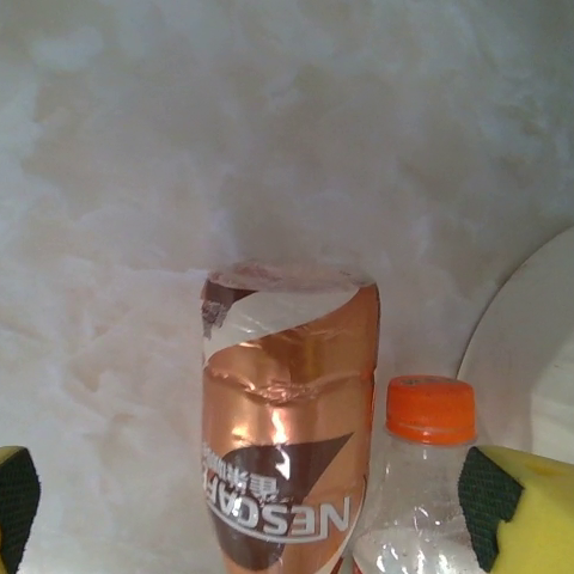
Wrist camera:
Looking down the gripper's axis, how far ahead of the tips is the orange-cap bottle located at (x=427, y=413)?
Answer:
0.057 meters
For the brown bottle located at (x=284, y=408), what's the left/right correction for the gripper?
Answer:
Right 0.009 meters
what's the side-to-side gap from the fingers to the orange-cap bottle located at (x=427, y=413)
Answer:
Right 0.061 meters
Tell me how much farther the gripper must advance to line up with the brown bottle located at (x=284, y=408).
Answer:
0.034 meters
